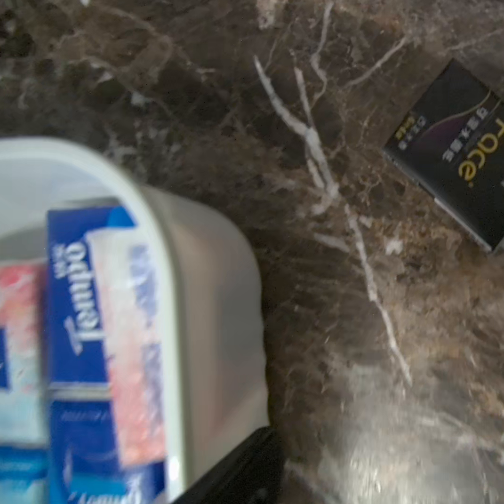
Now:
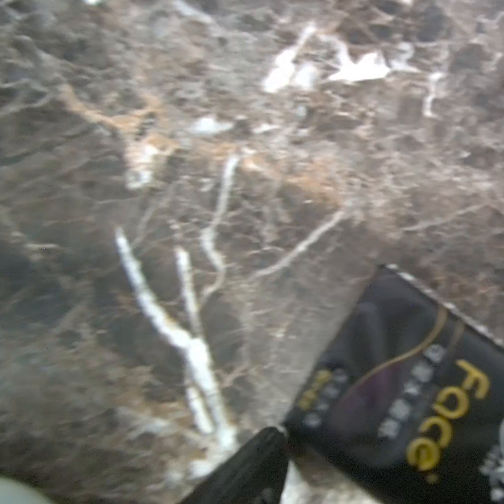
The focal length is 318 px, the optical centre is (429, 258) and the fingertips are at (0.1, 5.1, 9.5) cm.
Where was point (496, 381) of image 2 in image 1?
out of view
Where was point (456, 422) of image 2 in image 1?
[489, 155]
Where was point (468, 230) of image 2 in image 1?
[494, 47]
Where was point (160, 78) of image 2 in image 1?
out of view
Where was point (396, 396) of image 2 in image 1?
[455, 137]
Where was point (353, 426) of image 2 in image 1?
[427, 151]
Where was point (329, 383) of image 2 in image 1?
[414, 124]
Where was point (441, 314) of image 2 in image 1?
[487, 90]
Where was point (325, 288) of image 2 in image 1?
[395, 91]
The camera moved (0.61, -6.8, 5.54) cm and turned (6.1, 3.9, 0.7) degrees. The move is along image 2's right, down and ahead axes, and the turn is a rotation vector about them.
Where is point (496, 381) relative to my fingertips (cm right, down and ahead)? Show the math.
Match in image 1: out of view, so can't triangulate
Estimated depth: about 8.3 cm
Right of the camera: about 1.8 cm
Down from the camera: about 3.0 cm
Offset = (right, down, depth) - fingertips = (1.8, 3.0, 8.3) - (0.1, 5.1, 9.5) = (1.7, -2.1, -1.2) cm
Between the fingers? no
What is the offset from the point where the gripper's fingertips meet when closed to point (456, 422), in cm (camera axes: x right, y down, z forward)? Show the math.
Match in image 1: (489, 155)
Lens distortion: small, but non-square pixels can throw off triangulation
Estimated depth: about 8.2 cm
Right of the camera: about 0.7 cm
Down from the camera: about 3.9 cm
Offset = (right, down, depth) - fingertips = (0.7, 3.9, 8.2) - (0.1, 5.1, 9.5) = (0.6, -1.2, -1.3) cm
Between the fingers? maybe
